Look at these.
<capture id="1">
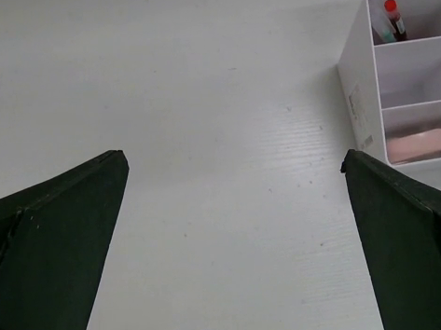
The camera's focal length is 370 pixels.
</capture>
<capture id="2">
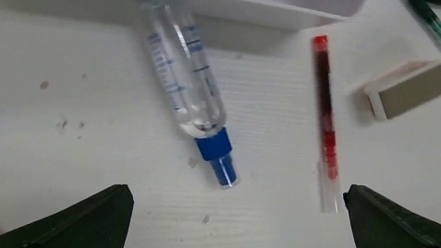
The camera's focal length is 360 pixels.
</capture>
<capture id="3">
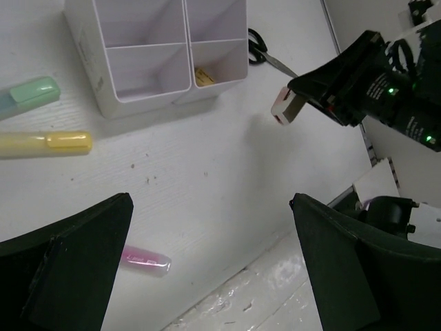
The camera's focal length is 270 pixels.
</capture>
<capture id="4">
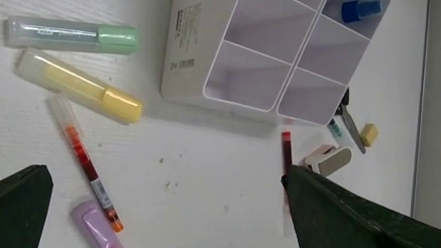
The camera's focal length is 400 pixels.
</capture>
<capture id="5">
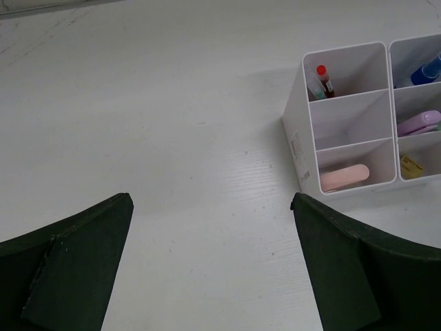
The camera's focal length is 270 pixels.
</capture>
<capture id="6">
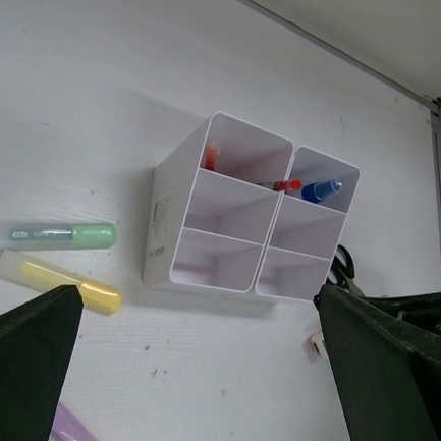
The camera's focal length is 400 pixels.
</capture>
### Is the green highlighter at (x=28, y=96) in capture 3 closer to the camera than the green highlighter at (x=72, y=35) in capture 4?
Yes

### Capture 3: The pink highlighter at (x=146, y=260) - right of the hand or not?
No

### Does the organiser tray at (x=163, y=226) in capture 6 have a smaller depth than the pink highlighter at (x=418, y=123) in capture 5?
No

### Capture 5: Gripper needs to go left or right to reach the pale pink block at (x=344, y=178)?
right

